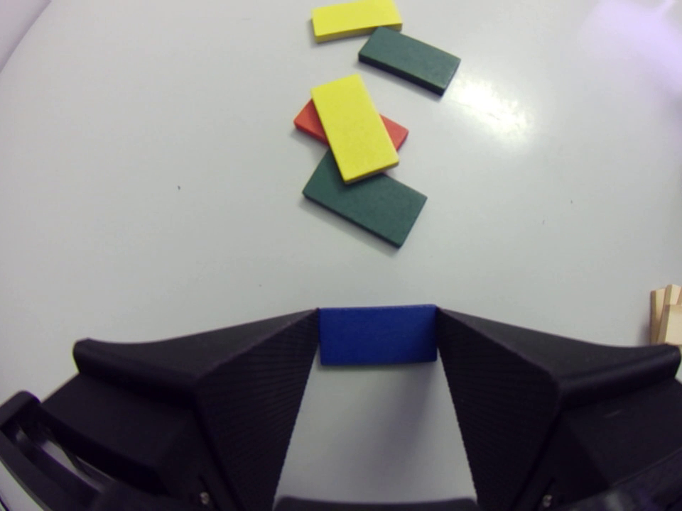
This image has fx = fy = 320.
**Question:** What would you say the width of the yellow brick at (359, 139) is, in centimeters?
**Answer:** 2.1 cm.

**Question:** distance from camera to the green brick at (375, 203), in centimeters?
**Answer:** 11.6 cm.

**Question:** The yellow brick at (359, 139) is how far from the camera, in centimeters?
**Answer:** 11.3 cm.

